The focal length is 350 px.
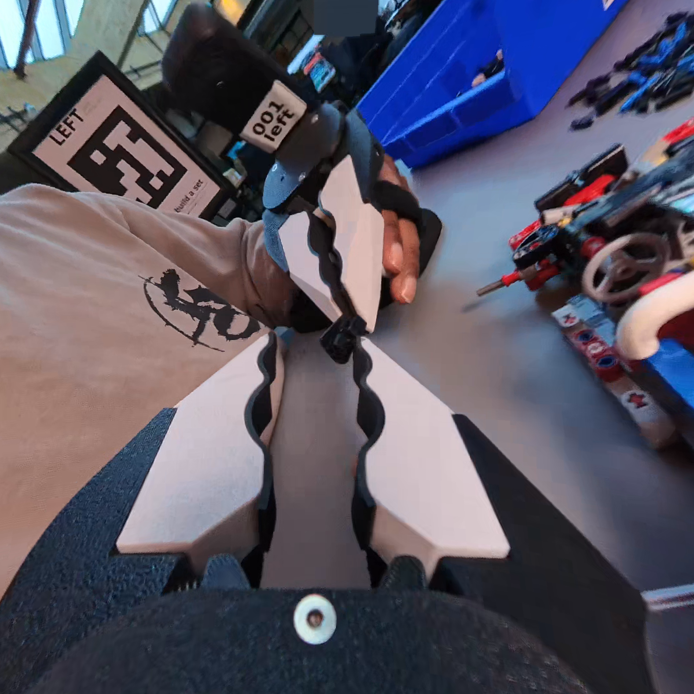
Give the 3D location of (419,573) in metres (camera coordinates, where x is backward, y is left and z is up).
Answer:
(-0.057, -0.012, -0.037)

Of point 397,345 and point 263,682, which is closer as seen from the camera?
point 263,682

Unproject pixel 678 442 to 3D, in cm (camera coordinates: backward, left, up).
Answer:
(-12.7, -11.0, -3.3)

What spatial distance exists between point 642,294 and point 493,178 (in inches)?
10.67

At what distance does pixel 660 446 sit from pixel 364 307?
12.0 centimetres

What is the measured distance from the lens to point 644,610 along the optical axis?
0.104 m

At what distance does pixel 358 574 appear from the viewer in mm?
167

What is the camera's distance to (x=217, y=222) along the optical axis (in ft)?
3.316

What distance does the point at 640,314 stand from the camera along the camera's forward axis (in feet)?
0.319

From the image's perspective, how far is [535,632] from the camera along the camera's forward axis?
0.051m

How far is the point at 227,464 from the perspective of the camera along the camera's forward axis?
7.4 cm

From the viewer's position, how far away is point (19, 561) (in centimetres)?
17.2

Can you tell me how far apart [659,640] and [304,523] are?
161mm

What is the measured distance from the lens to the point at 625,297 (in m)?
0.132

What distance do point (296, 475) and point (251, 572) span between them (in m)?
0.067

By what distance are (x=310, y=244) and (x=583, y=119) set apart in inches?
9.29

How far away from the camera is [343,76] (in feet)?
12.166

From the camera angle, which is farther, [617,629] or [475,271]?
[475,271]

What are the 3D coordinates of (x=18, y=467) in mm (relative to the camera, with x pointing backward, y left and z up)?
(-189, 197, -71)

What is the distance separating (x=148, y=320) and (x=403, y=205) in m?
0.225

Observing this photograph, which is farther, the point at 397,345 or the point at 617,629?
the point at 397,345
